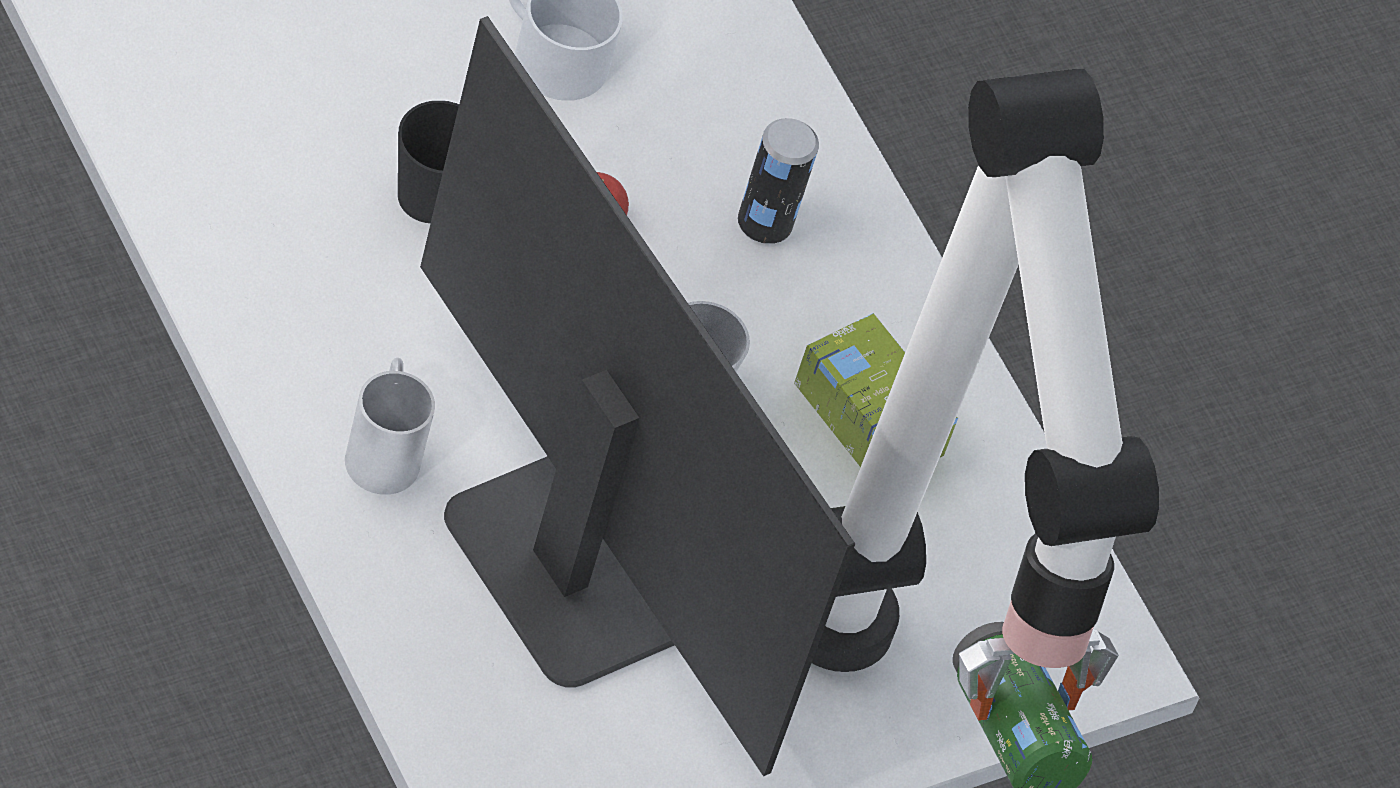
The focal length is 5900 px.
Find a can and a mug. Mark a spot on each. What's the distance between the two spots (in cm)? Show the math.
Can: pixel (778, 181), depth ~ 544.5 cm
Mug: pixel (389, 431), depth ~ 521.4 cm
Offset across the image ~ 41.6 cm
Depth offset = 544.5 - 521.4 = 23.1 cm
Distance = sqrt(offset across the image**2 + depth offset**2) = sqrt(41.6**2 + 23.1**2) = 47.6 cm
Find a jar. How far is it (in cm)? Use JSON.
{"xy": [1030, 723], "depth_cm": 481.8}
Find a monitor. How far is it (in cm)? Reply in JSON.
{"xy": [620, 431], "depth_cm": 504.6}
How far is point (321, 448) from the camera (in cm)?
530.8
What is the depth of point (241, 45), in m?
5.551
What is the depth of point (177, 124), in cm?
548.5
